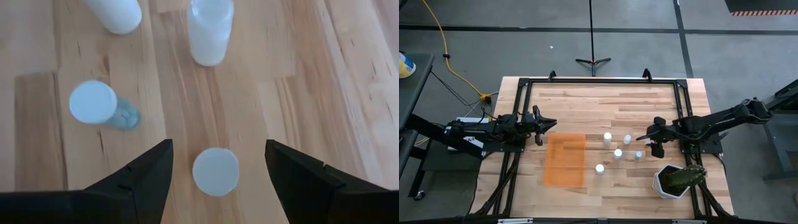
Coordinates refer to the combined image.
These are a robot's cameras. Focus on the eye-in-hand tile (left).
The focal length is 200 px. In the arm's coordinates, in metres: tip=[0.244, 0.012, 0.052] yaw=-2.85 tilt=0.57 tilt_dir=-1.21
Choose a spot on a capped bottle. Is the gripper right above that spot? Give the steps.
Capped bottle: pixel (215, 171)
Where the gripper would land: (221, 148)
Offset right in the picture ≈ -0.004 m
Offset up in the picture ≈ -0.012 m
Picture right, in the arm's axes = (cos(yaw), sin(yaw)) = (cos(-2.85), sin(-2.85)) = (-0.958, -0.287)
Picture up, in the arm's axes = (-sin(yaw), cos(yaw)) = (0.287, -0.958)
Move = offset right · picture right + offset up · picture up = -0.004 · (-0.958, -0.287) + (-0.012) · (0.287, -0.958) = (0.000, 0.013) m
Target = tip + move = (0.244, 0.012) + (0.000, 0.013) = (0.244, 0.025) m
Distance to move = √(0.000² + 0.013²) = 0.013 m
Lined up (within 0.02 m)? 0.013 < 0.02, so yes
